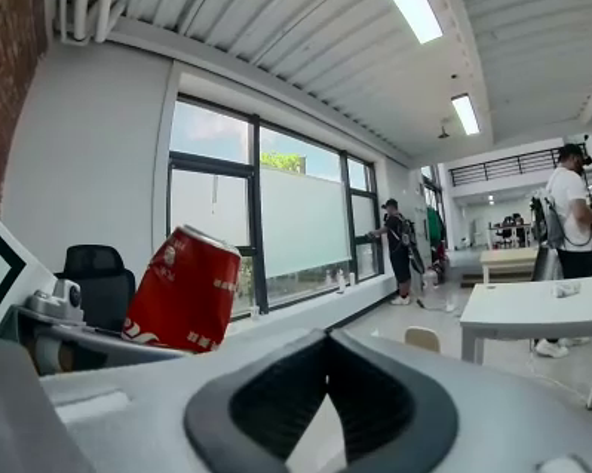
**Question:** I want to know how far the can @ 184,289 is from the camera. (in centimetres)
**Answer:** 15.8 cm

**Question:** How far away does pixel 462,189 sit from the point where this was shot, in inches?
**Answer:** 168.7 in

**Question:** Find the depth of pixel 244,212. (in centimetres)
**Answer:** 228.1 cm

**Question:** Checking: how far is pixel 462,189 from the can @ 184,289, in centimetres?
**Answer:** 581.0 cm

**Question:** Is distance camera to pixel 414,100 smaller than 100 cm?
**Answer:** nope

